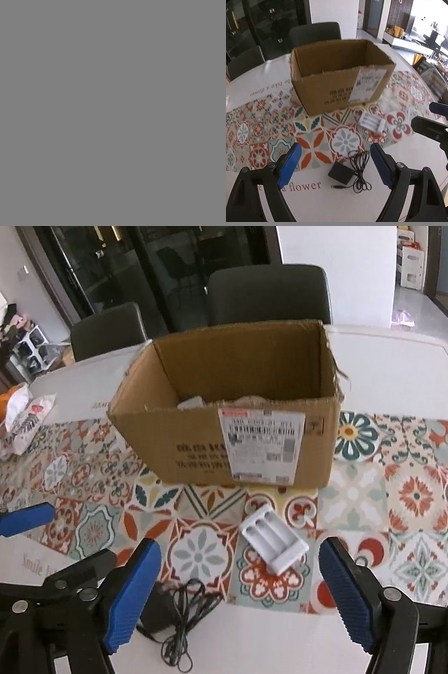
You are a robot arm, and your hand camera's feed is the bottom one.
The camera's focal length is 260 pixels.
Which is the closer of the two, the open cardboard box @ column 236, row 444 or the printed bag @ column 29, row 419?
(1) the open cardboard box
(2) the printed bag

(1)

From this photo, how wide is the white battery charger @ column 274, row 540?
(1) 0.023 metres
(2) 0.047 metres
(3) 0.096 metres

(2)

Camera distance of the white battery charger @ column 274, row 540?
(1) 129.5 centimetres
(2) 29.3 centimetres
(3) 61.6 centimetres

(2)

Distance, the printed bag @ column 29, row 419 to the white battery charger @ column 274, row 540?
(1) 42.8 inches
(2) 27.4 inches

(2)

